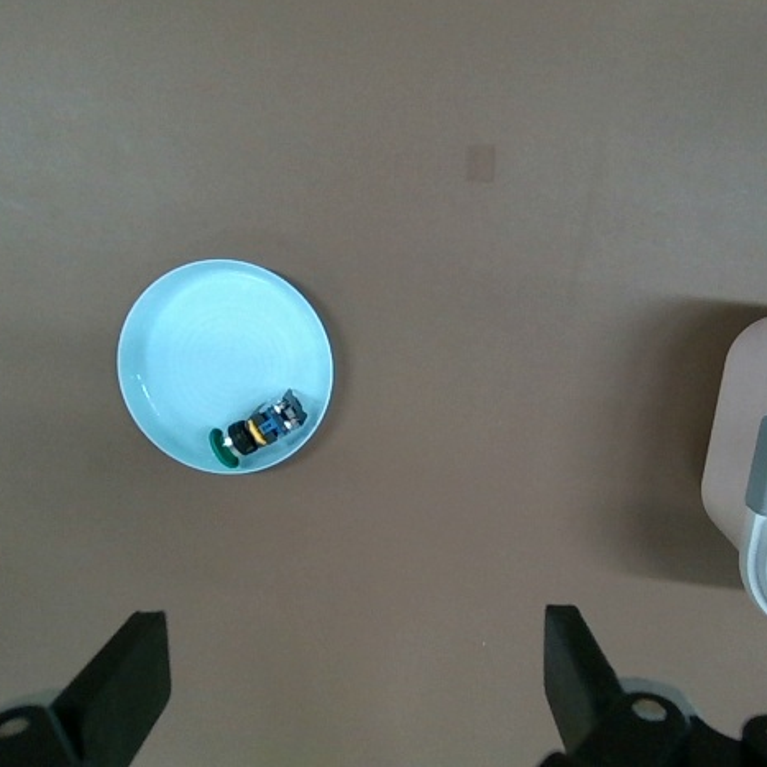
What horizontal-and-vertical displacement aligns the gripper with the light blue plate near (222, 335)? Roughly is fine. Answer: 0.15 m left; 0.07 m up.
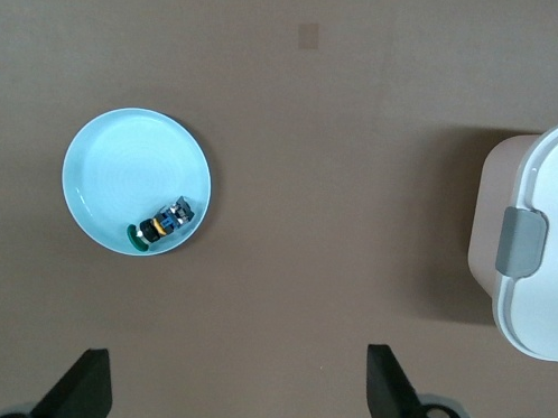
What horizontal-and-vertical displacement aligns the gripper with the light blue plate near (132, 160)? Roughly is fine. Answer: 0.16 m left; 0.07 m up.
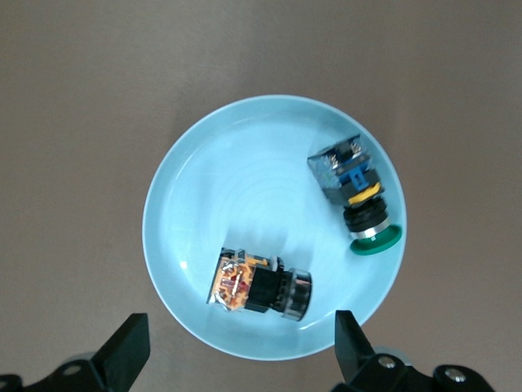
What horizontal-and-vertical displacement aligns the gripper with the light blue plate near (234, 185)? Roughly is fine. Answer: 0.01 m left; 0.07 m up.
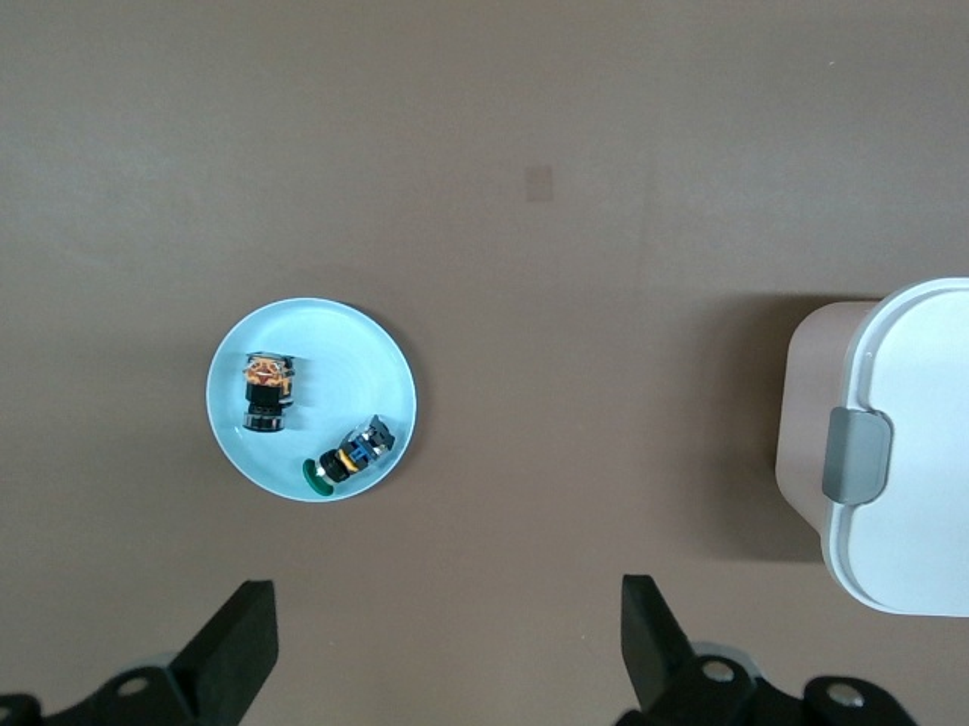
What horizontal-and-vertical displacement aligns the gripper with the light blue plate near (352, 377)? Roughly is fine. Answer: 0.11 m left; 0.02 m up.
